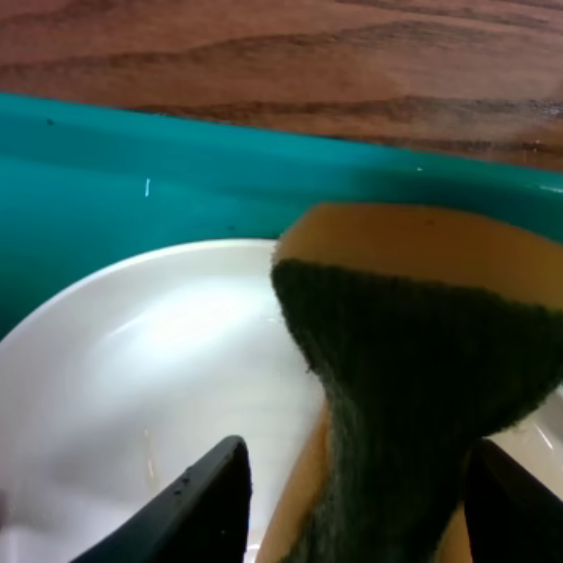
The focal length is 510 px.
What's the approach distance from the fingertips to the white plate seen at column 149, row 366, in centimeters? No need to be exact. 4 centimeters
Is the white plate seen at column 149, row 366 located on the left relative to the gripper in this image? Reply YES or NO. YES
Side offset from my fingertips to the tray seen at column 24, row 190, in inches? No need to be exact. Left: 4 inches
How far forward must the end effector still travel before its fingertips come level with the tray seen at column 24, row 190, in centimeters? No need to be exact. 8 centimeters
